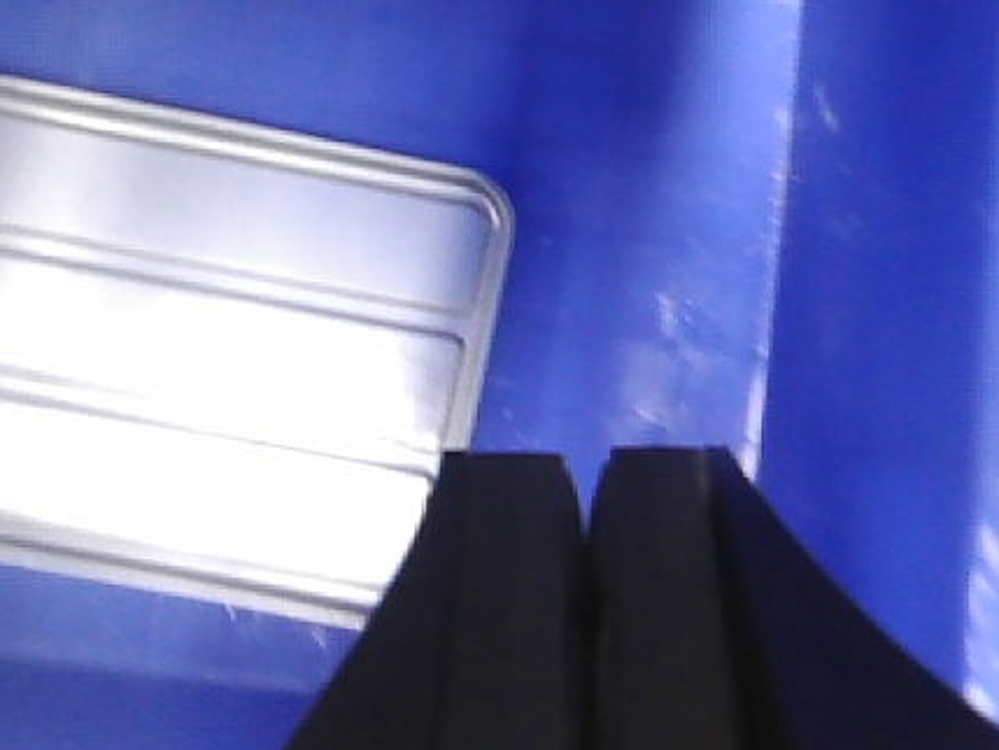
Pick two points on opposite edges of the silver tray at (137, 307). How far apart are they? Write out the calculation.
Physical size: about 14.3 cm
Edge pixels: (86, 573), (175, 113)
Apparent size = sqrt((175 - 86)^2 + (573 - 113)^2) = 469 px
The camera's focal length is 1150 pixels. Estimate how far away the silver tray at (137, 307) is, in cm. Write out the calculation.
Distance from the camera = focal length * physical size / apparent size = 1150 * 14.3 / 469 = 35.1 cm
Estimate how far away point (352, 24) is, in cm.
38.4
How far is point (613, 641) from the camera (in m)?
0.084
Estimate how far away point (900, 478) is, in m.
0.205
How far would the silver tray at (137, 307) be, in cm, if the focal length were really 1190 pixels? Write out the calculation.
Distance from the camera = focal length * physical size / apparent size = 1190 * 14.3 / 469 = 36.3 cm
